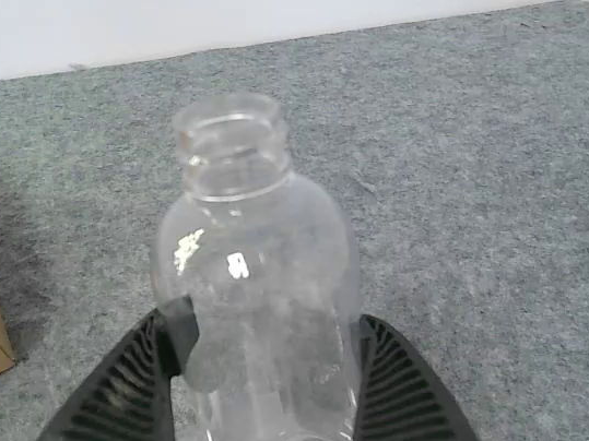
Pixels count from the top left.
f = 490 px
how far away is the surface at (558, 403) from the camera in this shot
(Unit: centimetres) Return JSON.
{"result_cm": 24.5}
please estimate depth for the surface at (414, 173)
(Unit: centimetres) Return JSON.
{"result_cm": 36.1}
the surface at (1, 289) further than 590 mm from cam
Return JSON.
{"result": false}
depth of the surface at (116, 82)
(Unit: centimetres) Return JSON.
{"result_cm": 44.3}
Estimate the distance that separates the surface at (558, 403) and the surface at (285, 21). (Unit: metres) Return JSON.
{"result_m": 0.400}
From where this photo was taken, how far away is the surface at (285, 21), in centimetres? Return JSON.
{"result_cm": 48.6}
